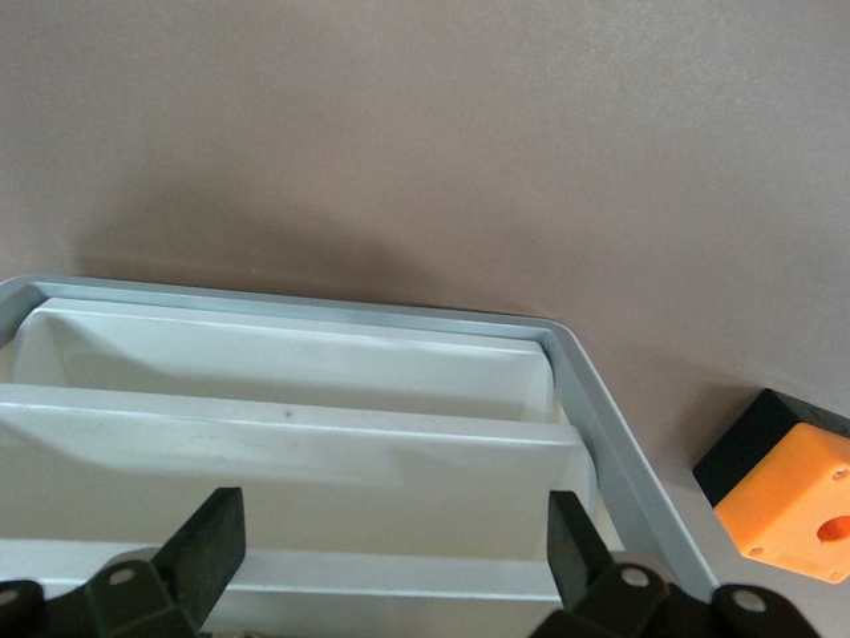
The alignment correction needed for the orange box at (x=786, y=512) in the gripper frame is 20.2 cm to the right and 4.8 cm down.
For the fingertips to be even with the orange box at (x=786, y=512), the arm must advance 10.6 cm.
